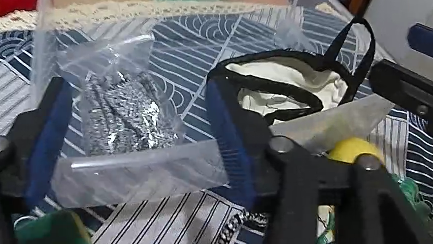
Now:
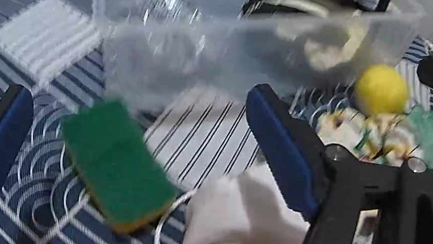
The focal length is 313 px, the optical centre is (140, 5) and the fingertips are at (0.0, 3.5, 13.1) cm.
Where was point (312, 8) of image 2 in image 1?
[284, 77]
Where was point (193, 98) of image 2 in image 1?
[148, 191]
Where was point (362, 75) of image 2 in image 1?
[334, 149]
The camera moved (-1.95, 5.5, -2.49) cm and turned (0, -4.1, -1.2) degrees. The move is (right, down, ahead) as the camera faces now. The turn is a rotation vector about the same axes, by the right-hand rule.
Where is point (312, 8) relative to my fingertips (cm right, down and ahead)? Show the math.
In image 1: (284, 77)
Lens distortion: too large to triangulate
Depth by eye ~ 24.4 cm
Right of the camera ~ 15.1 cm
Down from the camera ~ 0.3 cm
Offset = (right, down, depth) - fingertips = (15.1, 0.3, 24.4) - (0.0, 3.5, 13.1) = (15.1, -3.2, 11.3) cm
Between the fingers? no
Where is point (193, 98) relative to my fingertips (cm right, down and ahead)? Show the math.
In image 1: (148, 191)
Lens distortion: too large to triangulate
Depth by eye ~ 18.1 cm
Right of the camera ~ 3.2 cm
Down from the camera ~ 5.6 cm
Offset = (right, down, depth) - fingertips = (3.2, 5.6, 18.1) - (0.0, 3.5, 13.1) = (3.2, 2.1, 5.0) cm
Between the fingers? no
